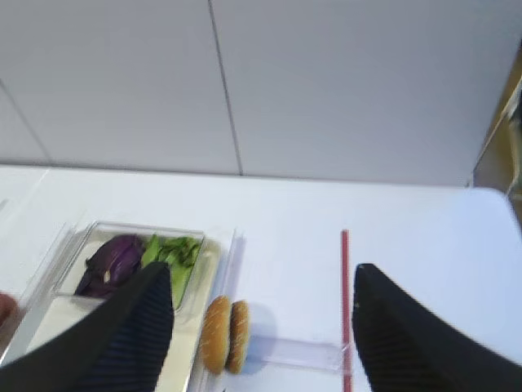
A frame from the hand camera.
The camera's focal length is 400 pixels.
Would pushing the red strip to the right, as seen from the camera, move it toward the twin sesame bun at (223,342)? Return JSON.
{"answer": "no"}
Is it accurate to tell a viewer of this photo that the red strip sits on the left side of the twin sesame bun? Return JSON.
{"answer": "no"}
